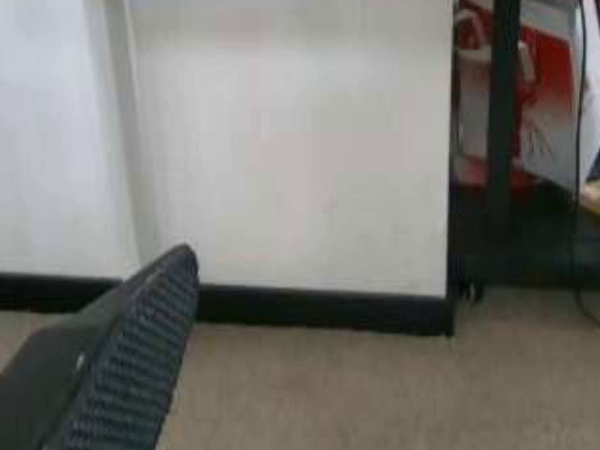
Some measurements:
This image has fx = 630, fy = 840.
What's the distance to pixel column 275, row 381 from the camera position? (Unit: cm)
87.7 centimetres
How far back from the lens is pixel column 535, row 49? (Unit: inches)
37.3 inches
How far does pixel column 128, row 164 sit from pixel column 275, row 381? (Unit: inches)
11.5 inches
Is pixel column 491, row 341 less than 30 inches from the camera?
no
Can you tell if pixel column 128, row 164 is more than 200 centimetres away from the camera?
no
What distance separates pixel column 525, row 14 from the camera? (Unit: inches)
37.1 inches
